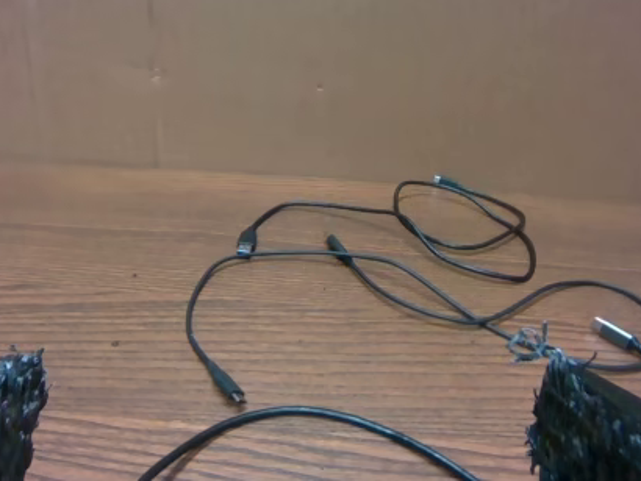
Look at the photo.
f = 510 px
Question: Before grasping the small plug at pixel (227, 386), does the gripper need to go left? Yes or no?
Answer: Yes

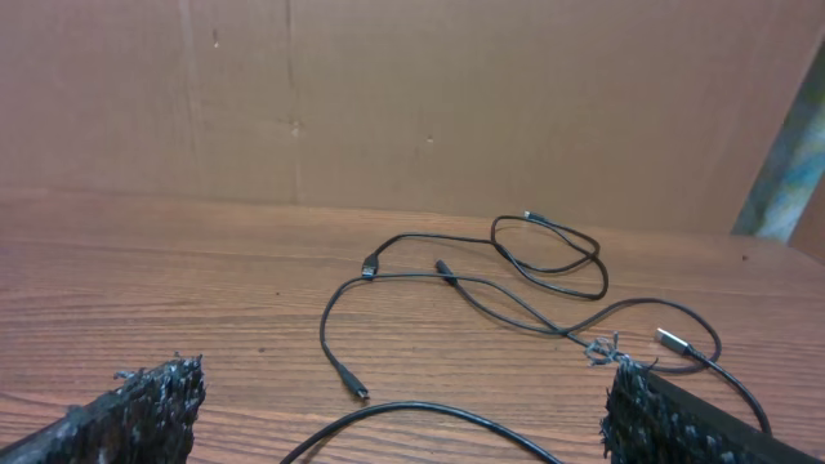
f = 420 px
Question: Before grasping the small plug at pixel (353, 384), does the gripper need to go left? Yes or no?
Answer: Yes

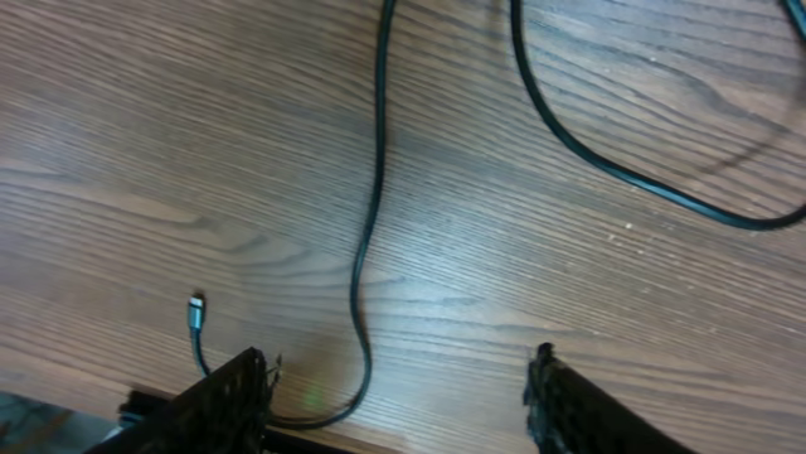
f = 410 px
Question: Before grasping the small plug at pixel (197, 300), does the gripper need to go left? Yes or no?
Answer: Yes

